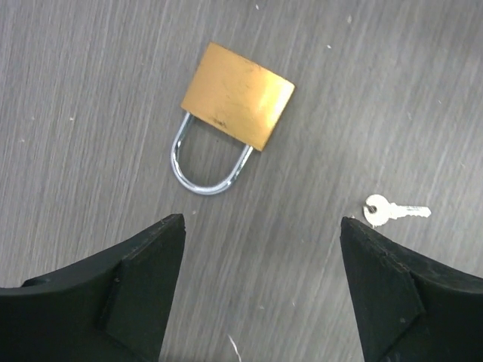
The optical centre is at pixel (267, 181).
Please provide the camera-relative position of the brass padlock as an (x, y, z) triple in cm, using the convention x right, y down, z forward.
(-1.9, -5.8, 21.8)

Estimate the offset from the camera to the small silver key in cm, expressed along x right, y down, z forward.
(8.7, 2.0, 22.5)

